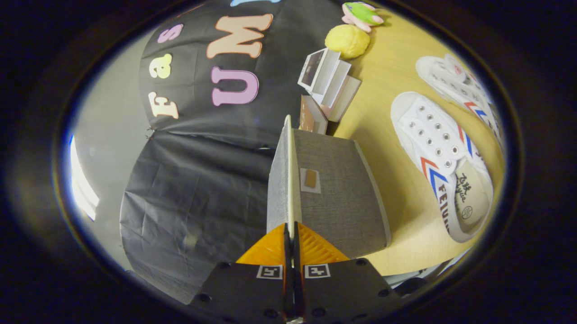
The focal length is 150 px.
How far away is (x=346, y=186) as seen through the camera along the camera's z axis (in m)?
0.222

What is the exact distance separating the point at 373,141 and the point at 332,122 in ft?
0.661

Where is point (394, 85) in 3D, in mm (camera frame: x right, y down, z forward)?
(207, -192, 200)

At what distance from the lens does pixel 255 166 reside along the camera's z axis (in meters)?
1.060

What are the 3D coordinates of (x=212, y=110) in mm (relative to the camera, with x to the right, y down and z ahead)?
(-574, -475, 873)

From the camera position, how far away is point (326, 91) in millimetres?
339

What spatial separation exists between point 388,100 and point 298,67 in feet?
2.127

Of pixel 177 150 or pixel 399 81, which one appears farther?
pixel 177 150

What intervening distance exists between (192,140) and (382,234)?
4.394 feet

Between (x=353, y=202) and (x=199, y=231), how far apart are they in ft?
3.004

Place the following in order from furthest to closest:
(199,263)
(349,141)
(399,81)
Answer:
(199,263) > (349,141) > (399,81)

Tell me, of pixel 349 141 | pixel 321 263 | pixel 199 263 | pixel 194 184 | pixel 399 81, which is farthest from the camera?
pixel 194 184

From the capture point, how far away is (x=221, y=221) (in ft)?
2.570

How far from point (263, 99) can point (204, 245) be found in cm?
111.0

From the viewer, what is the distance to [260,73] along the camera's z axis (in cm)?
66.2

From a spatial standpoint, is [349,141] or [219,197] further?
[219,197]

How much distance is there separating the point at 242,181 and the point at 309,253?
94.4cm

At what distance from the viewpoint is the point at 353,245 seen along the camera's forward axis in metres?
0.162

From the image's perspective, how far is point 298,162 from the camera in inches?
8.96

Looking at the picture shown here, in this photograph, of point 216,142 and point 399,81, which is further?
point 216,142

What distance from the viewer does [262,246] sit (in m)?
0.096

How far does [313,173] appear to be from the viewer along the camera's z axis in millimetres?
221

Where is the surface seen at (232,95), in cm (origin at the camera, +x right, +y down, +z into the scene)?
(-38.5, -53.2, 78.9)
